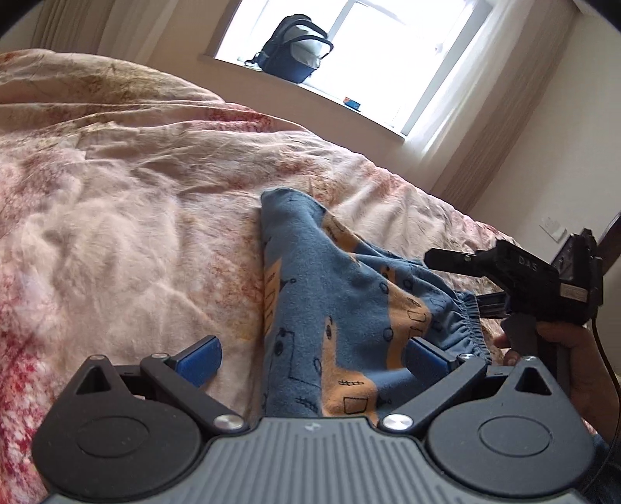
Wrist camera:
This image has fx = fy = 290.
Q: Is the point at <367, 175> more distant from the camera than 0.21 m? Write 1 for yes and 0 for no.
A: 1
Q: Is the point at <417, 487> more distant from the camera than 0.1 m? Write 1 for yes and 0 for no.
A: 0
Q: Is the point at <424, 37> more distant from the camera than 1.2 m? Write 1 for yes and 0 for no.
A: 1
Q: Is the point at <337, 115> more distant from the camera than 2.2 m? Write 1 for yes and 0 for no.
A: 0
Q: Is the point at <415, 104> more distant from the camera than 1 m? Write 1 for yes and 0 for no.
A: 1
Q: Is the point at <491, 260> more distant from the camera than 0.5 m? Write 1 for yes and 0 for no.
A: 0
